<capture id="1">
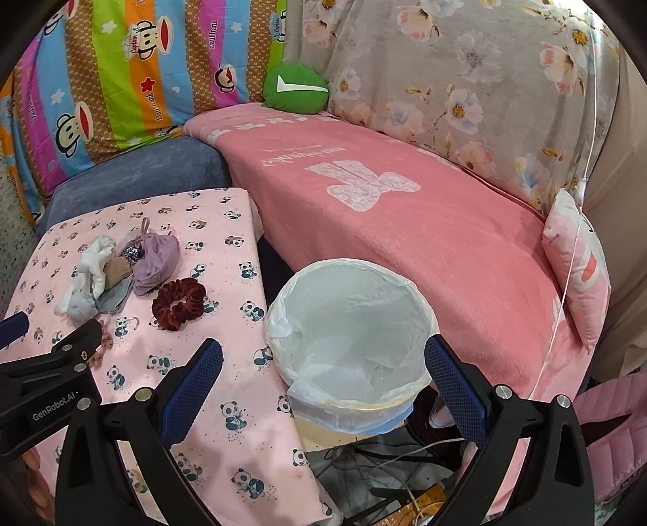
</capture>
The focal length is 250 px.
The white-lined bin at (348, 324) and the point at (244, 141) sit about 636 millimetres from each other.
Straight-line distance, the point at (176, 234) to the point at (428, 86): 981 millimetres.
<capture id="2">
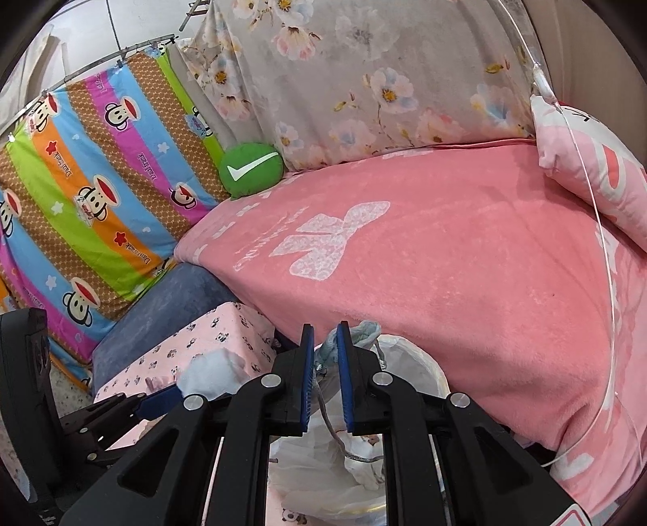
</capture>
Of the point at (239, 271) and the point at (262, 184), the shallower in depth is the point at (239, 271).
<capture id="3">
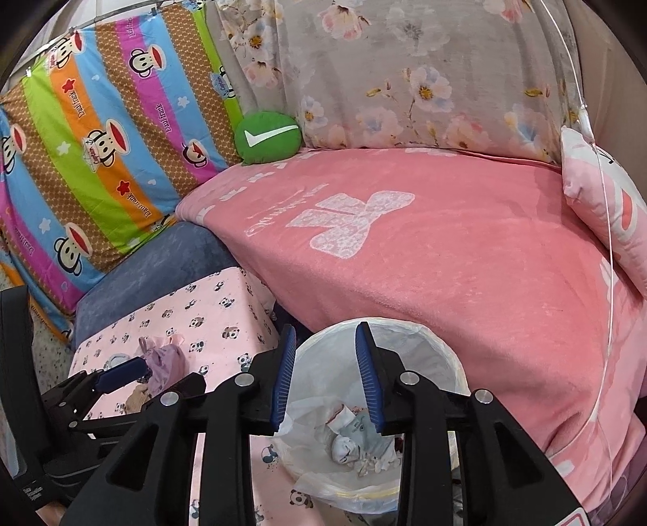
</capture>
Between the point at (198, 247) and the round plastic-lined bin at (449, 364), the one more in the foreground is the round plastic-lined bin at (449, 364).
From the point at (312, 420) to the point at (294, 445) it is 98 millimetres.
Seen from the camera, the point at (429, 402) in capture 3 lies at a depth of 67 millimetres.
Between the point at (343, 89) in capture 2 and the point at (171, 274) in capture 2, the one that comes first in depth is the point at (343, 89) in capture 2.
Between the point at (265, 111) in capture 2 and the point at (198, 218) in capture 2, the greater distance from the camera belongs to the point at (198, 218) in capture 2.
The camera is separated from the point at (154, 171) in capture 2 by 909 millimetres.
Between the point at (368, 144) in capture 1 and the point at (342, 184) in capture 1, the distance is 400 millimetres.
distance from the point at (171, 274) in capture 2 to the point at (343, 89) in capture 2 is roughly 1074 millimetres
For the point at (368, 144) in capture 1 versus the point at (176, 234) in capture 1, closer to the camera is the point at (176, 234) in capture 1.
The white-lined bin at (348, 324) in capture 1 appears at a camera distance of 508 millimetres.
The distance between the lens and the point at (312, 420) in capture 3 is 345 millimetres.
